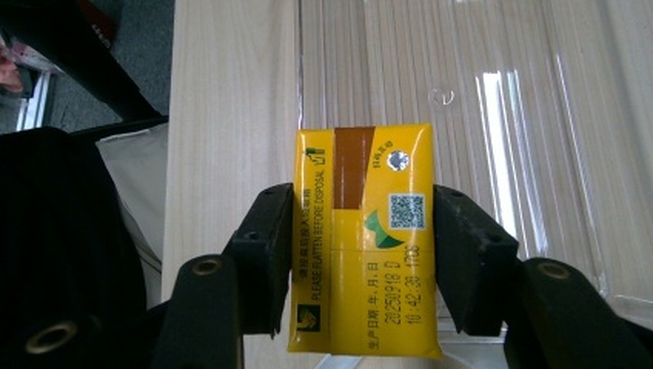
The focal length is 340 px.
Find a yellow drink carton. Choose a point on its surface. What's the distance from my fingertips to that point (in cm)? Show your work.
Where the fingertips would meet: pixel (352, 204), depth ≈ 11.2 cm
Yellow drink carton: pixel (362, 254), depth ≈ 8.0 cm
Forward = object depth - fingertip depth = 8.0 - 11.2 = -3.2 cm
Right of the fingertips ≈ 0.0 cm
Down from the fingertips ≈ 1.0 cm
Total distance = √(forward² + right² + down²) = √((-3.2)² + 0.0² + 1.0²) = 3.4 cm
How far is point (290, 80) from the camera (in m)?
0.232
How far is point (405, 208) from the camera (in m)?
0.082
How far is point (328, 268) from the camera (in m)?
0.081
